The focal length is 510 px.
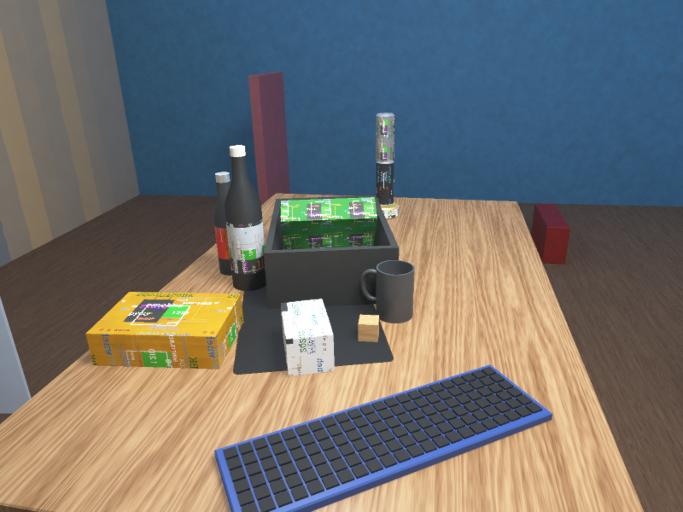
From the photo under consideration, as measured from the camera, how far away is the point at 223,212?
112.2cm

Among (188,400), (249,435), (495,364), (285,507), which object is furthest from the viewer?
(495,364)

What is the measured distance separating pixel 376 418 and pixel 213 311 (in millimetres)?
355

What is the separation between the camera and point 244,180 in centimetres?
102.9

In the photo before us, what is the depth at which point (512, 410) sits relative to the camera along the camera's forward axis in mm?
695

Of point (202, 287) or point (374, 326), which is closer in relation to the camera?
point (374, 326)

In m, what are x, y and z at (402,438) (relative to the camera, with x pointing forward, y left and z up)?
(0.651, -0.078, -0.233)

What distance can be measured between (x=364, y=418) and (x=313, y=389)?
11.5 cm

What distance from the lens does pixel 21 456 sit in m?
0.658

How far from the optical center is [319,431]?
2.186 ft

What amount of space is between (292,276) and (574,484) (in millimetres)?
587

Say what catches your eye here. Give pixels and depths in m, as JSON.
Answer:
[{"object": "box", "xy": [167, 330], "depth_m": 0.825}, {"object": "bottle", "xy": [244, 227], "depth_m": 1.040}, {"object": "keyboard", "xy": [374, 442], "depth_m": 0.645}]

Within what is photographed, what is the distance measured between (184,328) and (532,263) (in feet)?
2.640

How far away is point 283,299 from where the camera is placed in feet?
3.317

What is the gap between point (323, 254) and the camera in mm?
980

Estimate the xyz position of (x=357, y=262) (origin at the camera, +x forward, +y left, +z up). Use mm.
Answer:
(990, -31, -12)

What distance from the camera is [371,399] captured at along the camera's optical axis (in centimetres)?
75.0

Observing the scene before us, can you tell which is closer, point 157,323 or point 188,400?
point 188,400
